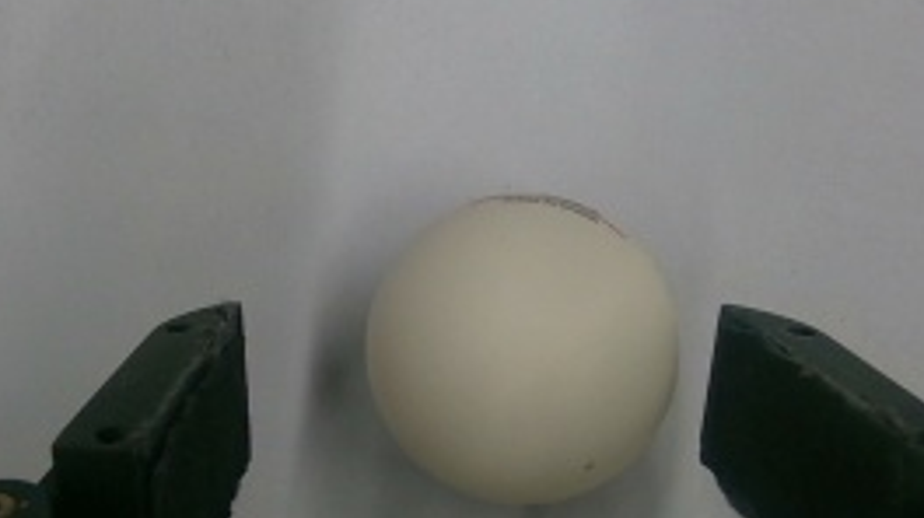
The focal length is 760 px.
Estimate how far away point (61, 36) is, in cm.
12.8
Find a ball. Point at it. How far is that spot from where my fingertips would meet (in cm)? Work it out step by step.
Where the fingertips would meet: pixel (482, 351), depth ≈ 11.2 cm
Ball: pixel (523, 309), depth ≈ 8.2 cm
Forward = object depth - fingertip depth = 8.2 - 11.2 = -3.0 cm
Right of the fingertips ≈ 0.2 cm
Down from the fingertips ≈ -0.6 cm
Total distance = sqrt(forward^2 + right^2 + down^2) = sqrt((-3.0)^2 + 0.2^2 + (-0.6)^2) = 3.1 cm
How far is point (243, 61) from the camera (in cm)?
12.5
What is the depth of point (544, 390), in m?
0.081
